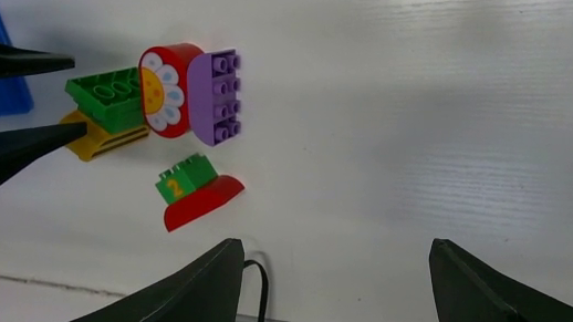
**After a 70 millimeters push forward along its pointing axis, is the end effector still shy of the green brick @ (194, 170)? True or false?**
True

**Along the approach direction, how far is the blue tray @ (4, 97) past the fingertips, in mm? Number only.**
207

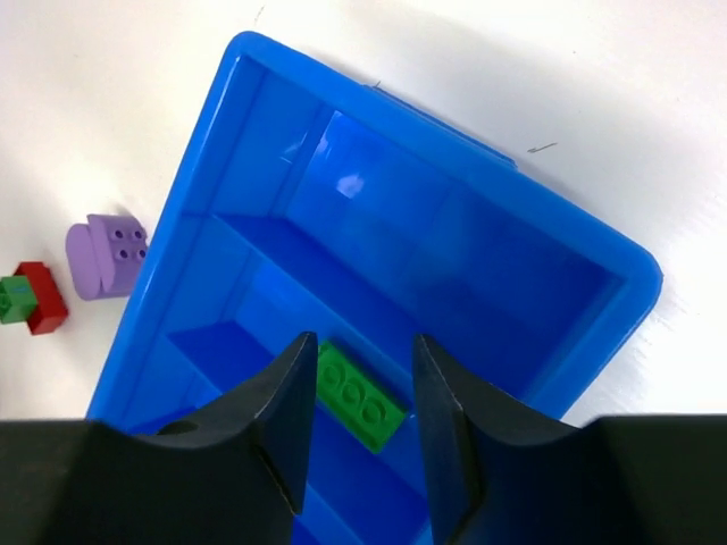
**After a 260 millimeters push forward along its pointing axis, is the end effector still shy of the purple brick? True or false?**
False

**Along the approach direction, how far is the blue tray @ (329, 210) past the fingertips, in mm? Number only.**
128

